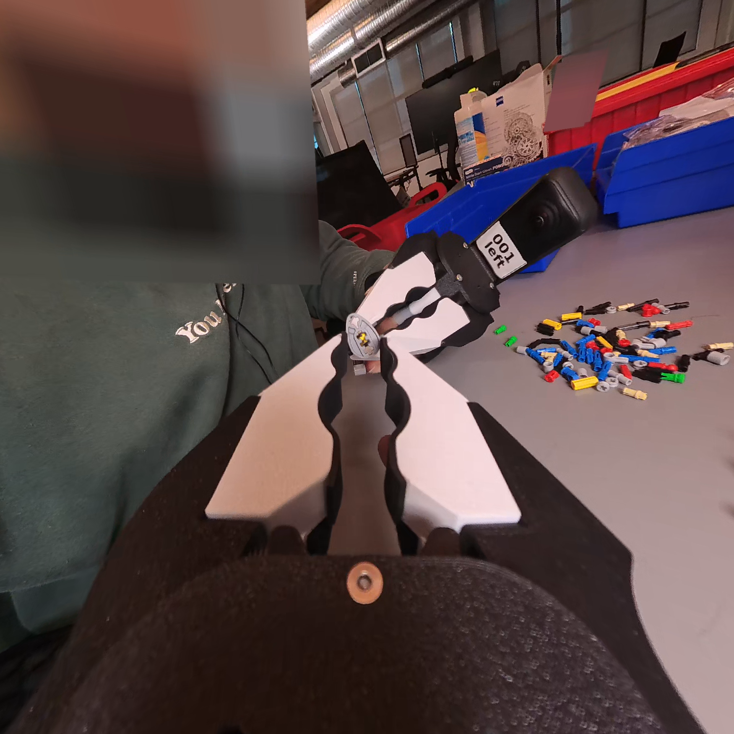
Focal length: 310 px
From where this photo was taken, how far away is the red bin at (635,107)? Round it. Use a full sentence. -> The camera is separated from the red bin at (635,107) by 21 inches.
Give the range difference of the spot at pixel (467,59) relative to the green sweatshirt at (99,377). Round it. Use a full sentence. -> How much farther the spot at pixel (467,59) is than the green sweatshirt at (99,377) from the camera: 176 inches.
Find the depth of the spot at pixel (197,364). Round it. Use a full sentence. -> The distance between the lens and the spot at pixel (197,364) is 11 inches.
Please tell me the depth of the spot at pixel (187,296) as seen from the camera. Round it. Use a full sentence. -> In camera coordinates, the spot at pixel (187,296) has a depth of 11 inches.
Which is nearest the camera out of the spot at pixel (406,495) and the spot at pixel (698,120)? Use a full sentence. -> Looking at the spot at pixel (406,495) and the spot at pixel (698,120), what sits nearer the lens is the spot at pixel (406,495).
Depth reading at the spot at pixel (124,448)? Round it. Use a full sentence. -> In camera coordinates, the spot at pixel (124,448) has a depth of 9 inches.
